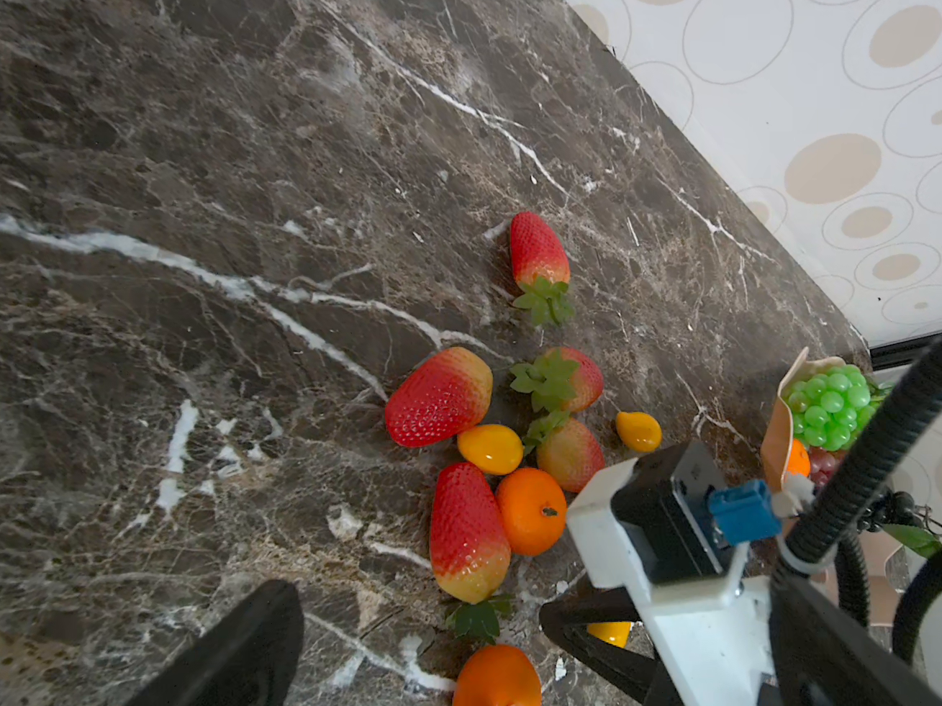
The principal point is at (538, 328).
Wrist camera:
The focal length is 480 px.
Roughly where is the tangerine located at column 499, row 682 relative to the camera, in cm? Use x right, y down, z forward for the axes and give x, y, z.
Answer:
[-1.6, 14.9, 22.0]
